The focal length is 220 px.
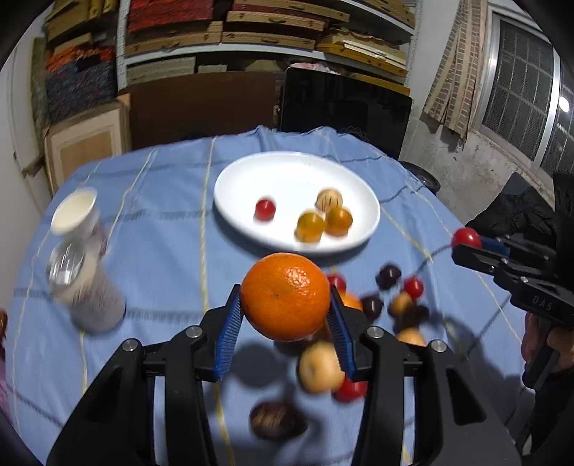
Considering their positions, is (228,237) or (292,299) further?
(228,237)

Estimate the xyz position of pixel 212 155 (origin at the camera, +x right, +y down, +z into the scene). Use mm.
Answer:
(-156, -178, 448)

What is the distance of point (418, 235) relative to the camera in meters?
0.310

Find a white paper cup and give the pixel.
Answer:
(77,212)

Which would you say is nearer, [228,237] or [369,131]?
[228,237]

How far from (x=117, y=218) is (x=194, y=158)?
22.1 cm

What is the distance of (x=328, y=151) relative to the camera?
50.7cm

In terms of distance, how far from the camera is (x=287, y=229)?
30.3 centimetres

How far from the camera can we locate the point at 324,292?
0.329 feet

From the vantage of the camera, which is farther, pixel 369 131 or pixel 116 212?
pixel 369 131

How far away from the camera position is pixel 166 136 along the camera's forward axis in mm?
1008

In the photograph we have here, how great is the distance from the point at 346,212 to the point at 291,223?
79 millimetres

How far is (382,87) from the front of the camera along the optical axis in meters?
1.093

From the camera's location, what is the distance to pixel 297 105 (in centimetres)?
108.0

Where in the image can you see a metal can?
(86, 290)

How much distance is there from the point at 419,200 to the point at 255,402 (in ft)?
1.538

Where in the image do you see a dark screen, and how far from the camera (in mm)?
[344, 108], 1148 mm

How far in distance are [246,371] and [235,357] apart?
0.058 ft

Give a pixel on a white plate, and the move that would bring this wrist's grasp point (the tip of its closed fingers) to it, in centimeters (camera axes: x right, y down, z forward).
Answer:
[251,179], offset (-5.5, -13.2, 23.7)

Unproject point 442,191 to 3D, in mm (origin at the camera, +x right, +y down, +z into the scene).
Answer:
(1157, -327, 1286)

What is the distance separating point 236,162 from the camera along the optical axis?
1.190 ft

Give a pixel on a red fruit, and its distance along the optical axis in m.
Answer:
(264, 209), 0.294 m
